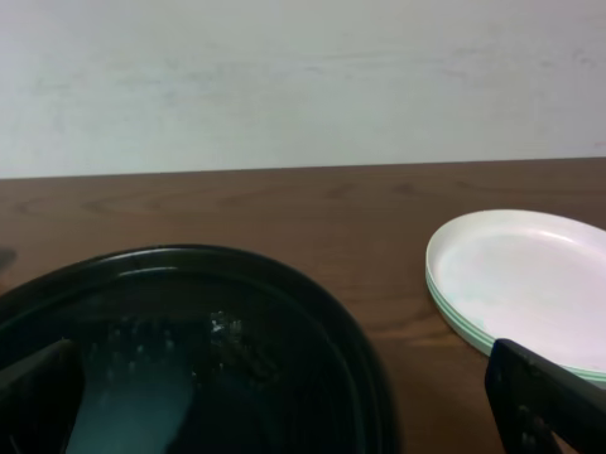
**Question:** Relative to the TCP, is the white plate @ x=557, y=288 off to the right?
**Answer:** Yep

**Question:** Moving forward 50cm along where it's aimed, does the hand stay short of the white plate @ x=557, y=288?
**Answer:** Nope

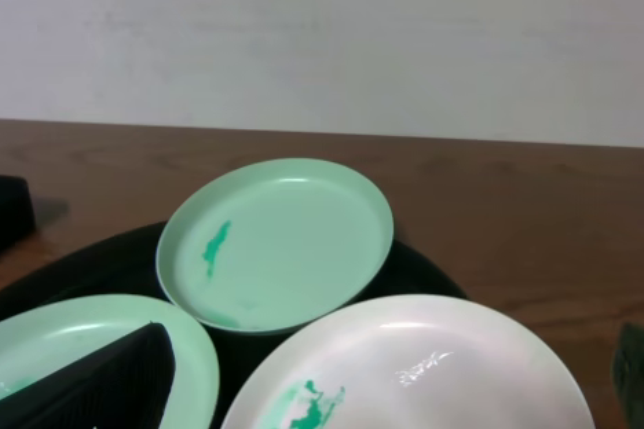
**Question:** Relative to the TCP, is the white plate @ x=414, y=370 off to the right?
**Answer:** Yep

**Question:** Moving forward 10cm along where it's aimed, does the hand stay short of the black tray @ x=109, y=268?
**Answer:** Yep

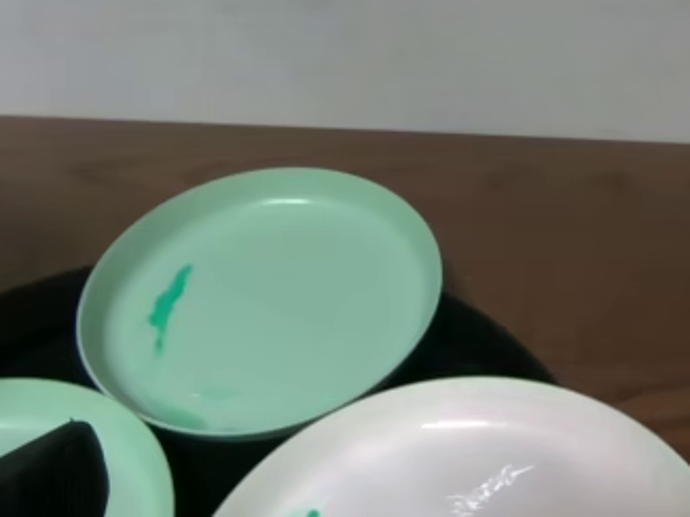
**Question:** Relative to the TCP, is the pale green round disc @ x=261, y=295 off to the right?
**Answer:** Nope

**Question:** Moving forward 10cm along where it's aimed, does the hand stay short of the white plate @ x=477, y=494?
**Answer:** Yep

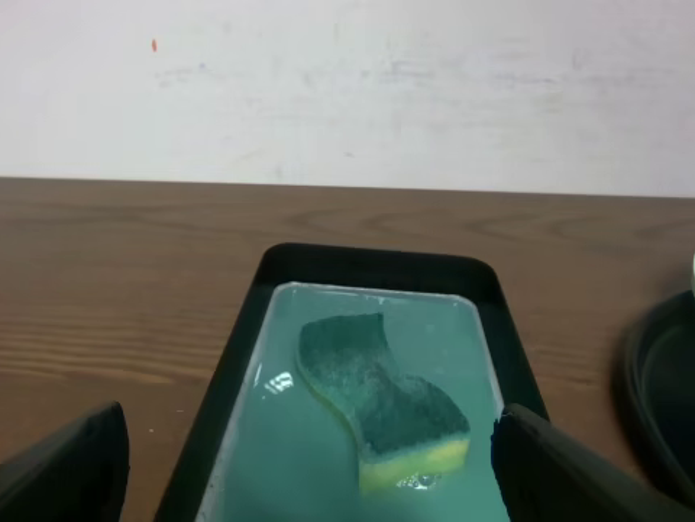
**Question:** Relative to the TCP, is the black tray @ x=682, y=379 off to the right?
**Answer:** Yep

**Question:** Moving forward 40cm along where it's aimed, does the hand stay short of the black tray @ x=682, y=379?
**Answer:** Nope

